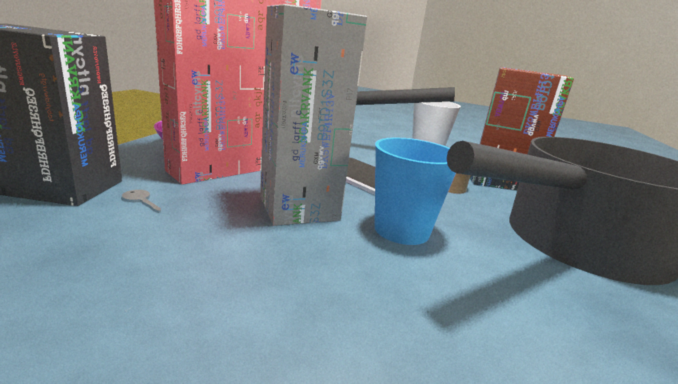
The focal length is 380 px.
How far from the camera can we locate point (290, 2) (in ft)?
1.477

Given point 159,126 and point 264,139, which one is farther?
point 159,126

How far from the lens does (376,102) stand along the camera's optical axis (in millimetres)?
608

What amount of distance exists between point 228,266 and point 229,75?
0.233 meters

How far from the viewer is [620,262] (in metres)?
0.343

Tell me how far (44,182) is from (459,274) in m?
0.392

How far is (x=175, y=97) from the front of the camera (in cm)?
40.3

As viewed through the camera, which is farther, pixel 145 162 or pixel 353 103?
pixel 145 162

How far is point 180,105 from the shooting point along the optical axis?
1.326 ft

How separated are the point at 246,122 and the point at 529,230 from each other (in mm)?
345

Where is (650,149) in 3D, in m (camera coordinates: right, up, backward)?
(0.792, 0.109, -0.964)

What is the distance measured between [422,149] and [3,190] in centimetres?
41.4

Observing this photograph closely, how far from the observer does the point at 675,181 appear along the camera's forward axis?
41.2 centimetres

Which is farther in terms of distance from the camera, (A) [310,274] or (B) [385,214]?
(B) [385,214]

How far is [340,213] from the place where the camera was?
0.395 m

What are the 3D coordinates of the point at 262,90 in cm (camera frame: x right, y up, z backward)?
(-9.4, 12.5, -46.7)

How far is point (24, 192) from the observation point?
36.3 cm
